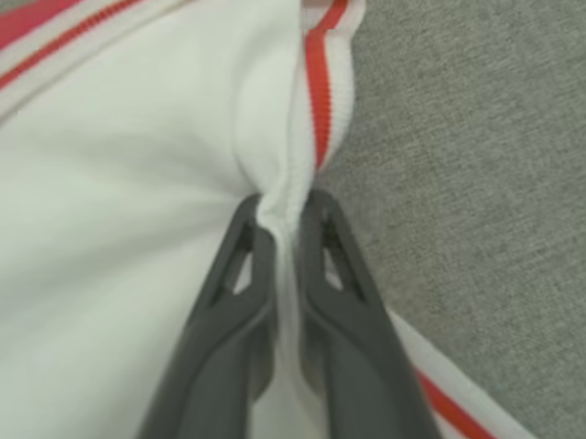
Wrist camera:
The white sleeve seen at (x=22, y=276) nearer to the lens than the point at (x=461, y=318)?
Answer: Yes
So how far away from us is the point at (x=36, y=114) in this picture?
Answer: Estimated at 12.4 cm.
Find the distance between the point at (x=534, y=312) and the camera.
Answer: 15.4 cm or so.
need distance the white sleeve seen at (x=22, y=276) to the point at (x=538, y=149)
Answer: I'd say 12.2 cm.
